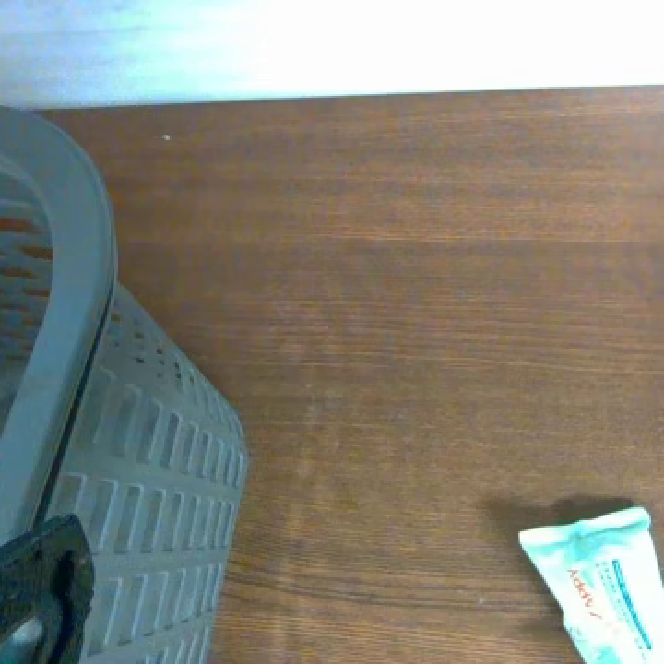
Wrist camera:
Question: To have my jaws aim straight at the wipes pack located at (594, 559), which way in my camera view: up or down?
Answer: down

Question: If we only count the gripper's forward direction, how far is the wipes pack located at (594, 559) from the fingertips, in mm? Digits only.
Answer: 192

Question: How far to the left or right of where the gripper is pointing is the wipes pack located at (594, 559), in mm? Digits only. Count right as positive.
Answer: 124

